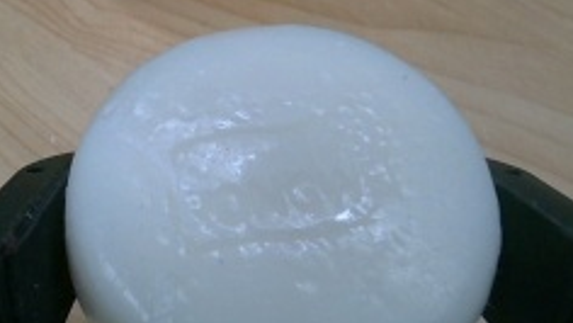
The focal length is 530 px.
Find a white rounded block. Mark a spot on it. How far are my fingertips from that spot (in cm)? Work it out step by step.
Where the fingertips would meet: pixel (264, 198), depth ≈ 11.2 cm
White rounded block: pixel (282, 210), depth ≈ 7.2 cm
Ahead = object depth - fingertip depth = 7.2 - 11.2 = -4.0 cm
Right of the fingertips ≈ -0.1 cm
Down from the fingertips ≈ -0.1 cm
Distance = √(ahead² + right² + down²) = √((-4.0)² + (-0.1)² + (-0.1)²) = 4.0 cm
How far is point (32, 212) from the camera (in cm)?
7.7
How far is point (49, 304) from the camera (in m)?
0.078
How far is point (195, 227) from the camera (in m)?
0.071
